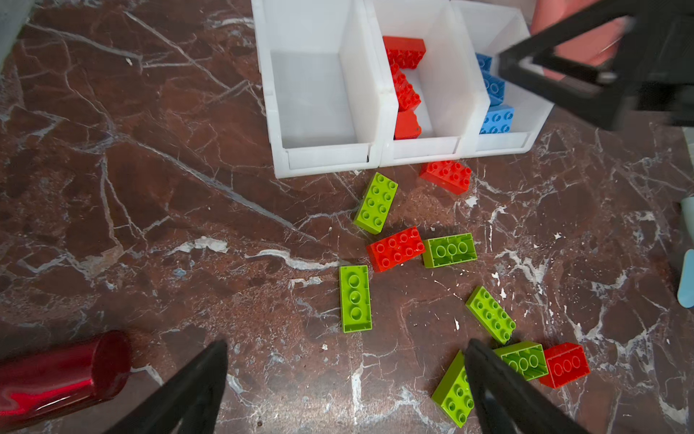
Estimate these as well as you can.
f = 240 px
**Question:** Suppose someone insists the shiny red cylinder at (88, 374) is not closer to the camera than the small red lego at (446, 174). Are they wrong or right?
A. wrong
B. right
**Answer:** A

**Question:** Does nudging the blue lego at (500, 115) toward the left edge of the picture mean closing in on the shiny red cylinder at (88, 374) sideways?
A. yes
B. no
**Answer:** A

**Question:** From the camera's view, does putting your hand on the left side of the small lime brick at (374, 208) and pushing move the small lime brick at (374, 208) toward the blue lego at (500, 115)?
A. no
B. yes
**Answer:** B

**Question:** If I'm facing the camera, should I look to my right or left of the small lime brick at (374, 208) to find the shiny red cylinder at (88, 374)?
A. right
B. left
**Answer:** A

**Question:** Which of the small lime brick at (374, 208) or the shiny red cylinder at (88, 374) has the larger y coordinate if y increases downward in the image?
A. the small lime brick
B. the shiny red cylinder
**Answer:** B

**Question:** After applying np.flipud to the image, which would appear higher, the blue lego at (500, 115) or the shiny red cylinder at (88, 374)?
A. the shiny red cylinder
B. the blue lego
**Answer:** A

